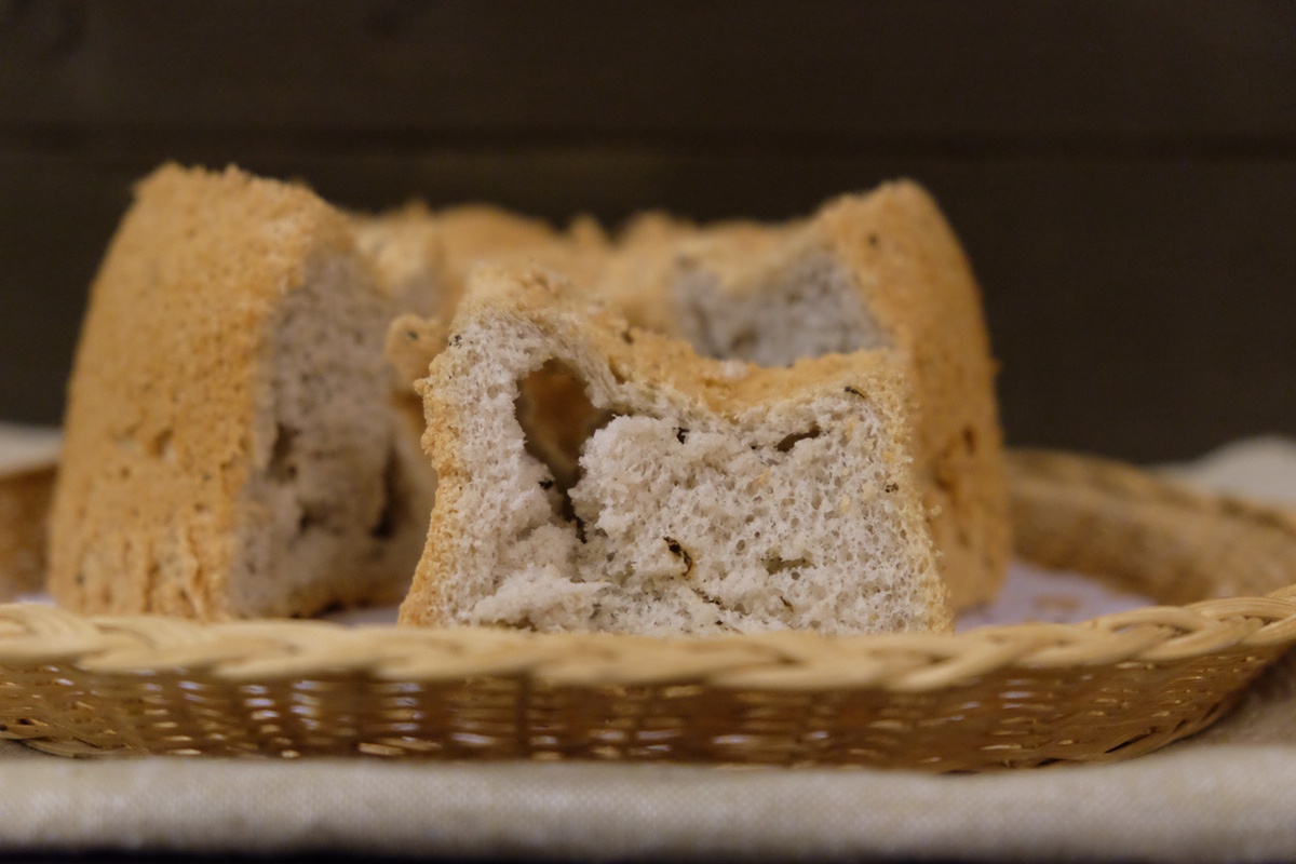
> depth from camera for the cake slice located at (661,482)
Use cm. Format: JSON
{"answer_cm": 24.9}
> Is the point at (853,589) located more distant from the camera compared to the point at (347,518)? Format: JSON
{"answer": false}
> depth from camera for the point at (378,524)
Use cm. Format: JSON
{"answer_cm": 31.6}
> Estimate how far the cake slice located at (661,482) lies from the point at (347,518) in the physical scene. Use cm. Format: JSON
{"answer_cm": 8.7}
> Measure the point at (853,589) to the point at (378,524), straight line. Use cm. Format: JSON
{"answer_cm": 11.3}
